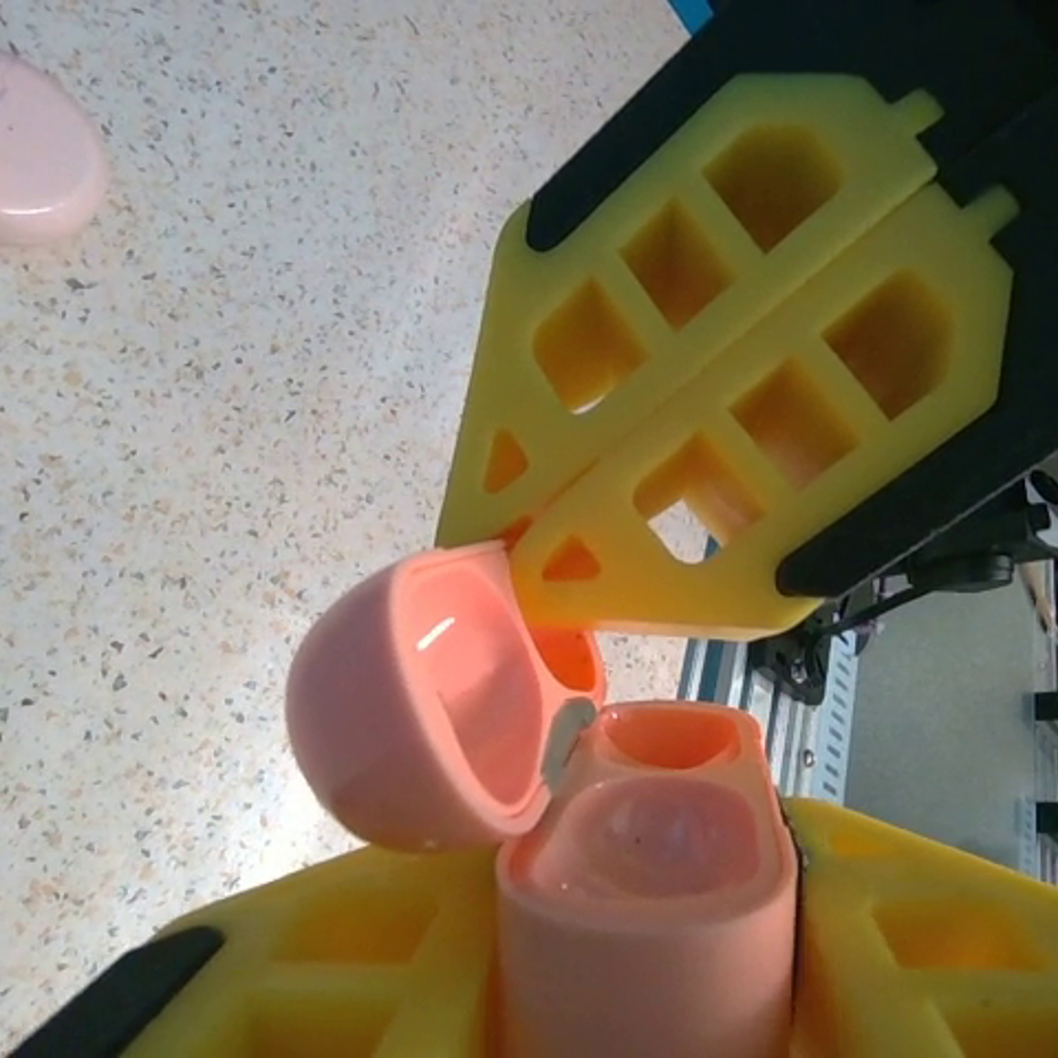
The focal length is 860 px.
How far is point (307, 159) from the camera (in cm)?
30.1
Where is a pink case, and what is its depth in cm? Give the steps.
Pixel: (9, 144)
Edge pixels: (26, 62), (26, 245)
Apparent size = 245 − 62 = 183 px
Actual size ≈ 4.6 cm
Depth = focal length × actual size / apparent size = 860 × 4.6 / 183 = 21.6 cm
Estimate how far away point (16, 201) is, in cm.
21.1
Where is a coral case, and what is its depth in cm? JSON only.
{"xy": [649, 884], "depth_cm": 6.1}
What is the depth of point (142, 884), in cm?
22.4
